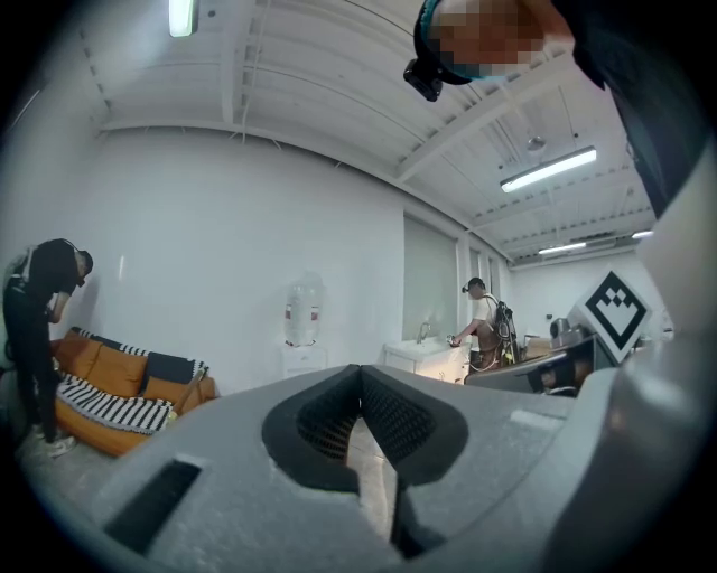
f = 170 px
**Question:** For this image, determine the depth of the point at (277, 175).
**Answer:** ~4.6 ft

**Question:** How much farther from the camera is the point at (418, 303) than the point at (345, 351)?
**Answer:** ~2.5 ft

**Question:** Range to the point at (350, 214)?
**Answer:** ~5.7 ft

**Question:** i need the depth for the point at (472, 358)
**Answer:** ~5.9 ft

**Question:** What distance separates the point at (478, 193) from the camera?
**Answer:** ~7.2 ft

**Question:** please estimate depth for the point at (286, 172)
**Answer:** ~4.7 ft

